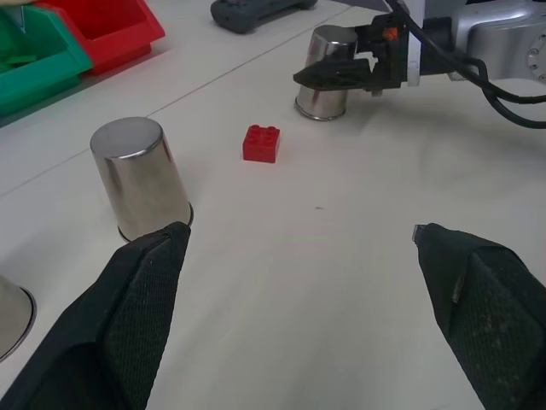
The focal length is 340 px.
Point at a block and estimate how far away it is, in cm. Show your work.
Pixel: (261, 143)
Endpoints: (243, 142), (278, 145)
Size in pixels = √((278 - 243)² + (145 - 142)²) = 35 px
Actual size ≈ 3.2 cm
Depth = focal length × actual size / size in pixels = 340 × 3.2 / 35 = 31.1 cm
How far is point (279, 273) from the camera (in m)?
0.235
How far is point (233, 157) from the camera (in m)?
0.322
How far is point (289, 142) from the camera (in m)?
0.337
